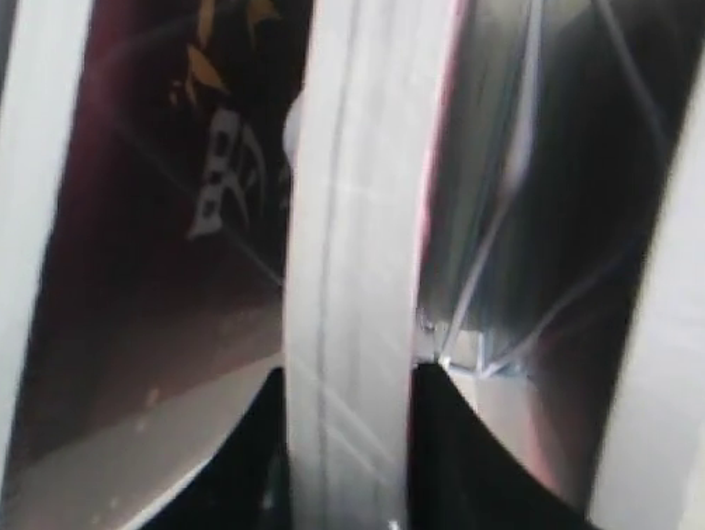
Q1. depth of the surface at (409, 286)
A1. 8.2 centimetres

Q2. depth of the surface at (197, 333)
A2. 14.7 centimetres

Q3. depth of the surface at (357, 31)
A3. 7.8 centimetres

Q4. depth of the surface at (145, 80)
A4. 10.5 centimetres

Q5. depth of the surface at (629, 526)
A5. 8.5 centimetres

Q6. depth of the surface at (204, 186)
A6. 13.1 centimetres

